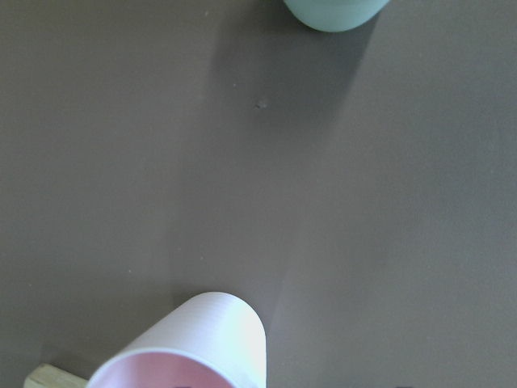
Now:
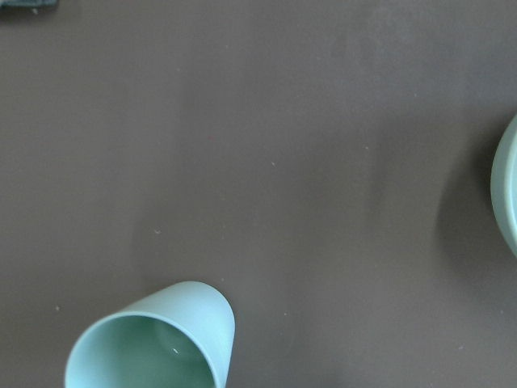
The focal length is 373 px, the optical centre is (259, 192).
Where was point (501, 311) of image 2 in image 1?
out of view
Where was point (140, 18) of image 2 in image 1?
out of view
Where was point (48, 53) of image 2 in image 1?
out of view
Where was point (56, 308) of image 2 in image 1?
out of view
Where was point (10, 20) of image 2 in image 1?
out of view
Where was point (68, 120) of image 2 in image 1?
out of view
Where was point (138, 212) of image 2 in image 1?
out of view
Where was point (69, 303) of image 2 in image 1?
out of view
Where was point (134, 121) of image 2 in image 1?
out of view
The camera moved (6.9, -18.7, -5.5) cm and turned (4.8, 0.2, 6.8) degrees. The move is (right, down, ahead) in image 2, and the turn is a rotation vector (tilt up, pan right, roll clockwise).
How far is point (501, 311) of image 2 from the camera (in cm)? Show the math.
Match in image 1: out of view, so can't triangulate
Estimated depth: about 22.8 cm
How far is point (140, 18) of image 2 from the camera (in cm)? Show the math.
Match in image 1: out of view, so can't triangulate
Estimated depth: about 24.6 cm
